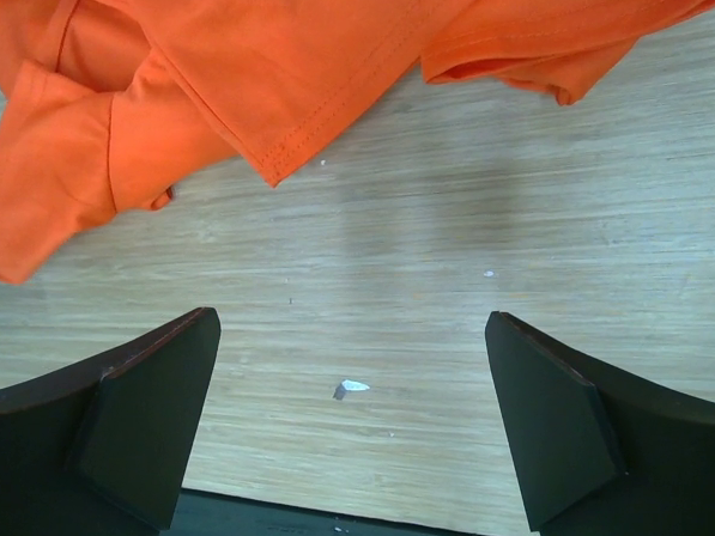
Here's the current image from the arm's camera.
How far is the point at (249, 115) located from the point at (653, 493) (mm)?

about 203 mm

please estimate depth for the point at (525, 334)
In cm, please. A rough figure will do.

about 12 cm

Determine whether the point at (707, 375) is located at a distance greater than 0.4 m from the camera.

no

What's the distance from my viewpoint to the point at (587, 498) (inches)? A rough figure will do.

about 3 in

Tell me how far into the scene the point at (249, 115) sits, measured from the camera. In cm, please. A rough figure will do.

about 22 cm

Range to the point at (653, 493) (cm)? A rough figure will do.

about 7 cm

